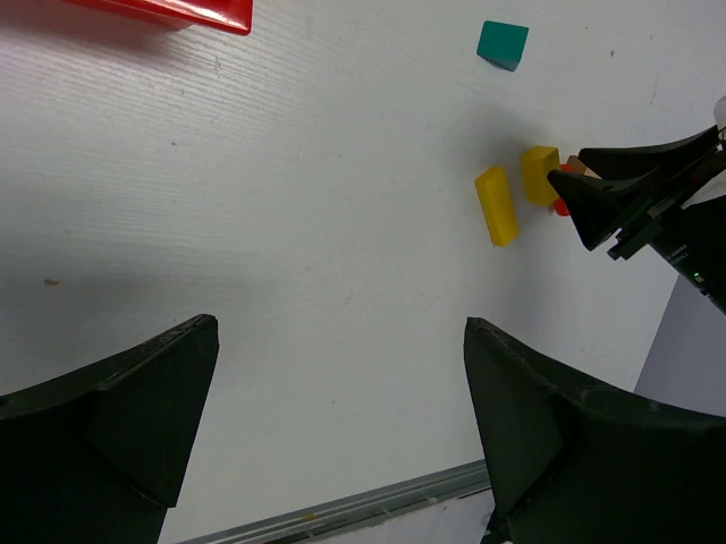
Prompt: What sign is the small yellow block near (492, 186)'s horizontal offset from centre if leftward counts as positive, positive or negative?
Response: negative

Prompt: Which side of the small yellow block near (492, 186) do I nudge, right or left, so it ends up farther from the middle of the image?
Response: left

